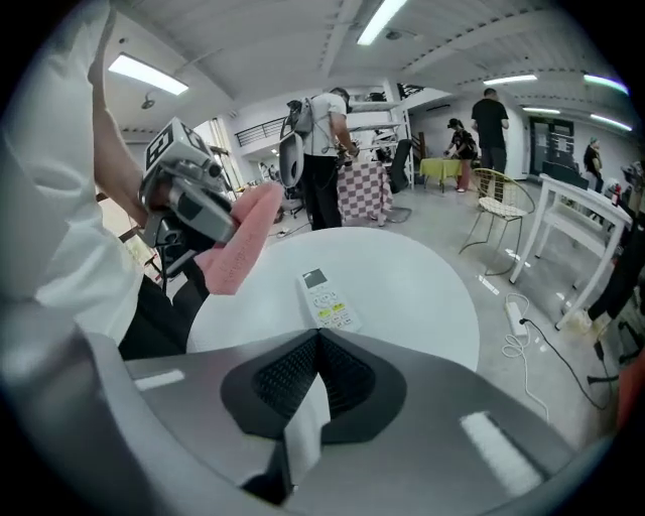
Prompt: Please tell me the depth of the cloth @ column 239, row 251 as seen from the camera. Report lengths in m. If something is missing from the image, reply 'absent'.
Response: 0.128

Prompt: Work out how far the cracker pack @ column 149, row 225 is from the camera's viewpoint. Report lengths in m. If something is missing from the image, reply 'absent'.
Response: absent

